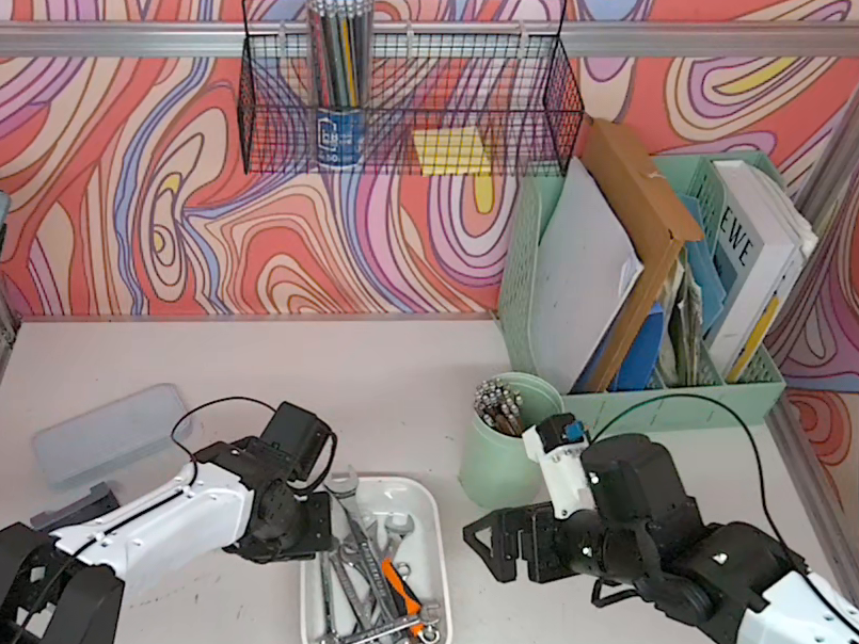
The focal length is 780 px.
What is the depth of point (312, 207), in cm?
111.9
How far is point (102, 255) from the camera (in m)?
1.17
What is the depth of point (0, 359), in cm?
123.4
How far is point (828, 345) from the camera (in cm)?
108.3
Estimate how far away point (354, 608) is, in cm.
91.3
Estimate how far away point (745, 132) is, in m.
1.03
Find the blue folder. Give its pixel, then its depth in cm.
(638, 364), 102.0 cm
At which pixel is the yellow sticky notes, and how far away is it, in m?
(457, 151), 0.933 m
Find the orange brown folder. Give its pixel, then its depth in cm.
(658, 222), 85.5 cm
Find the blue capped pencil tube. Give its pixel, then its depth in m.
(339, 34), 0.755 m
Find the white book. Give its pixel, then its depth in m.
(774, 237), 0.954 m
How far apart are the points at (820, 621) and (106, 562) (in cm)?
46.5
